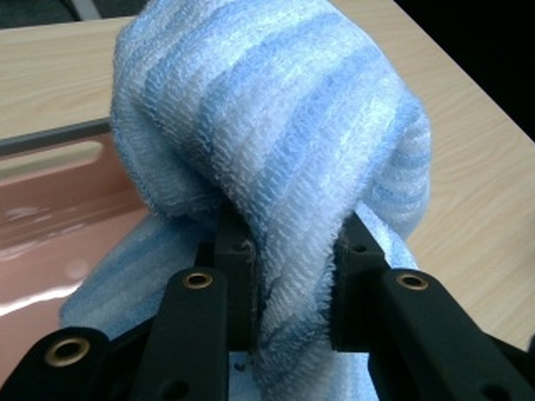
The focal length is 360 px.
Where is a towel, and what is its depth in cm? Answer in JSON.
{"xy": [281, 142], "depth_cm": 8.4}
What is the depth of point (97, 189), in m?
0.29
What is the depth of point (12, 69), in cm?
35.6
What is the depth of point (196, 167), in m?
0.10
